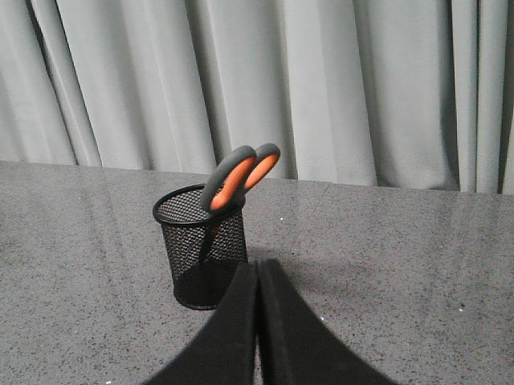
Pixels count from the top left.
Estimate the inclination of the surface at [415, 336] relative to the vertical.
90 deg

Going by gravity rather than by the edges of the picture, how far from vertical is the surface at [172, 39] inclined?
1 deg

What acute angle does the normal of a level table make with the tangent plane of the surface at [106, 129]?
5 deg

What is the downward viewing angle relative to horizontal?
23 deg

